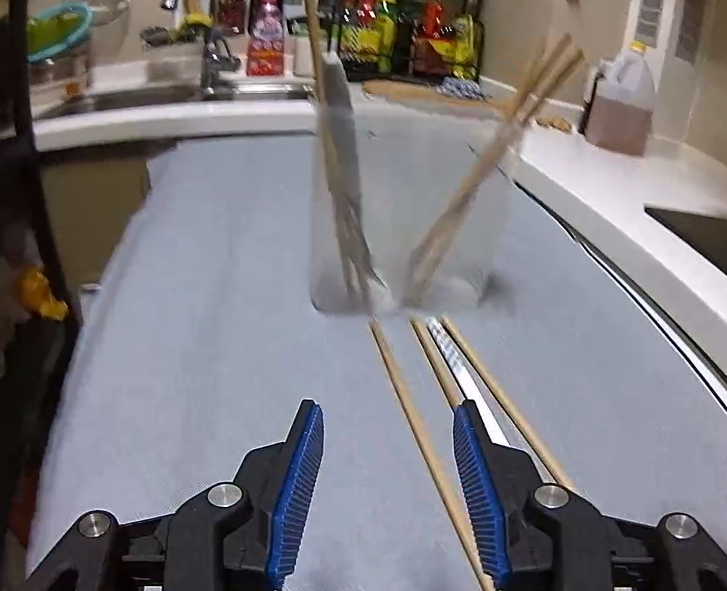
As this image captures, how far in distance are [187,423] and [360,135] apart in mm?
203

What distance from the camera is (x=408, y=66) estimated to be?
1.123 meters

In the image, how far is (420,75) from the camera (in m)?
1.105

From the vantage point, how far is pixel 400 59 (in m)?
1.120

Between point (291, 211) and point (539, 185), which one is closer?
point (291, 211)

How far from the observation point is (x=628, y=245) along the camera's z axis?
1.302 feet

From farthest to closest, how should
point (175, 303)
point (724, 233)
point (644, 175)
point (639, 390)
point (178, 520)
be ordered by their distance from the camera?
1. point (644, 175)
2. point (724, 233)
3. point (175, 303)
4. point (639, 390)
5. point (178, 520)

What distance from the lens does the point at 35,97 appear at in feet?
2.774

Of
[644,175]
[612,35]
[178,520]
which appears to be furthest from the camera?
[612,35]

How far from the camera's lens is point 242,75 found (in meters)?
1.105

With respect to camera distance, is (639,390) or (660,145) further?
(660,145)

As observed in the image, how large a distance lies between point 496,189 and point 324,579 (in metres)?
0.281

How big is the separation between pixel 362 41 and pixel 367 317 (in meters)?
0.956

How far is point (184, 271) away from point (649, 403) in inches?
15.54

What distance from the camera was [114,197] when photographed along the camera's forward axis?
28.60 inches

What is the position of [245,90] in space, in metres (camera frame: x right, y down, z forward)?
(-0.310, -0.530, 1.040)

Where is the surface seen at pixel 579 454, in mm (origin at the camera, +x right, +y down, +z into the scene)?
(132, 98, 239)

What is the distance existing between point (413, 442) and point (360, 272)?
0.137m

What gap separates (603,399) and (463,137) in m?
0.208

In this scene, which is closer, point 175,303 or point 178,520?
point 178,520

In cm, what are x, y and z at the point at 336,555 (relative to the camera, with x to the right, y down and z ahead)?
(-1.4, 12.2, 18.3)

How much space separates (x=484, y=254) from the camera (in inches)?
13.73

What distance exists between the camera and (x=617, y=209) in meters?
0.462
